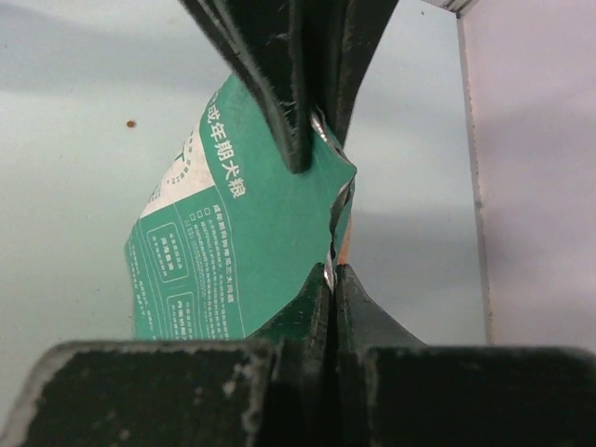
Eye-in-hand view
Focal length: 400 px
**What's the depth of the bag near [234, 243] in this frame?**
Approximately 19.4 centimeters

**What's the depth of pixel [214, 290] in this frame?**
Approximately 20.6 centimeters

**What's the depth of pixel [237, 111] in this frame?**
Approximately 18.0 centimeters

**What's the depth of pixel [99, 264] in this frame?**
Approximately 41.9 centimeters

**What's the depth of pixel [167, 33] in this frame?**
Approximately 49.4 centimeters

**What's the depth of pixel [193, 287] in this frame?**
Approximately 21.8 centimeters

